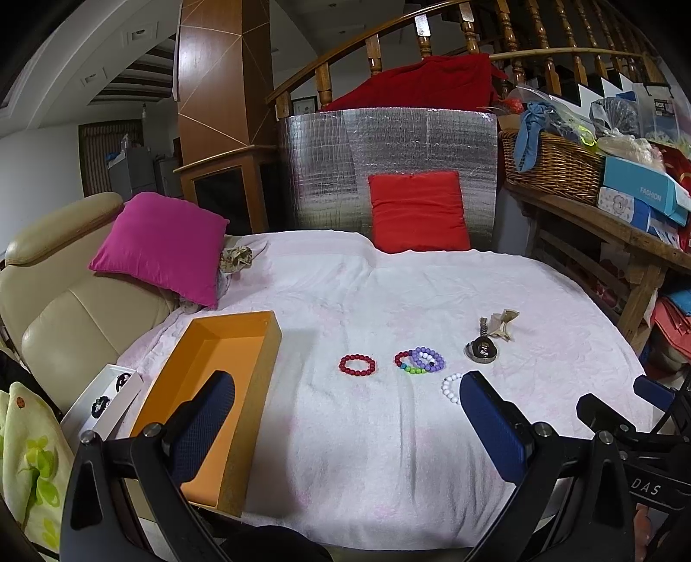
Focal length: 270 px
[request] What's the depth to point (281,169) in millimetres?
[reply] 1138
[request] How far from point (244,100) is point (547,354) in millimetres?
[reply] 1293
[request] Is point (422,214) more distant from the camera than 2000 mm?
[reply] No
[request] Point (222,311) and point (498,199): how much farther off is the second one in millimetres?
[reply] 417
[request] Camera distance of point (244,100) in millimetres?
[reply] 814
